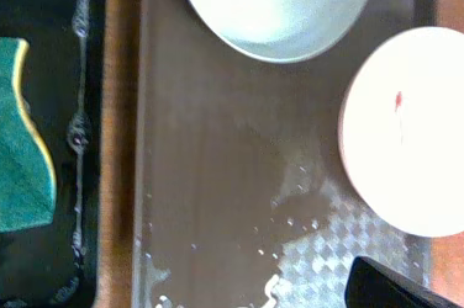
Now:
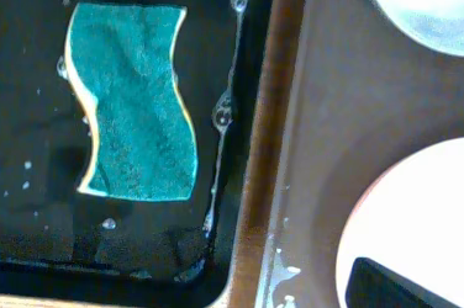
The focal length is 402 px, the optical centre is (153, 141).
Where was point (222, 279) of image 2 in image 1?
[92, 292]
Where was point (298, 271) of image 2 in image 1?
[168, 272]
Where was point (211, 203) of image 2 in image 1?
[77, 222]
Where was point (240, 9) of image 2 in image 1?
[81, 34]
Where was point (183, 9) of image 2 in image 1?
[21, 38]
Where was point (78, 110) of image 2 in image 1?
out of view
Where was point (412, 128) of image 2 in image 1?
[251, 127]
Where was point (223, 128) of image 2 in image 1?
[79, 148]
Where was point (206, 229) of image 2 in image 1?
[76, 248]
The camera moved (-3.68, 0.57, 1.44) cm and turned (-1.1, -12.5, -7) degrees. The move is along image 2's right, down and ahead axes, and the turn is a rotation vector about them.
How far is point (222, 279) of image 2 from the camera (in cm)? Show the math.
Same point in image 1: (92, 292)
Lens distortion: small
Without the rotation = (92, 292) rotated by (1.1, 12.5, 7) degrees = (163, 278)
Shift in x = 163 - 222 = -59 px
Pixels from centre = 163 - 153 = 10 px
Depth = (focal length * move right - pixels from centre * move ahead) / shift = (402 * (-3.68) - 10 * 1.44) / (-59) = (-1479.36 - 14.4) / (-59) = -1493.76 / (-59) = 25.3 cm
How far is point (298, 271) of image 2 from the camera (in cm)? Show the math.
Same point in image 1: (168, 272)
Lens distortion: small
Without the rotation = (168, 272) rotated by (1.1, 12.5, 7) degrees = (241, 273)
Shift in x = 241 - 298 = -57 px
Pixels from centre = 241 - 153 = 88 px
Depth = (focal length * move right - pixels from centre * move ahead) / shift = (402 * (-3.68) - 88 * 1.44) / (-57) = (-1479.36 - 126.72) / (-57) = -1606.08 / (-57) = 28.2 cm
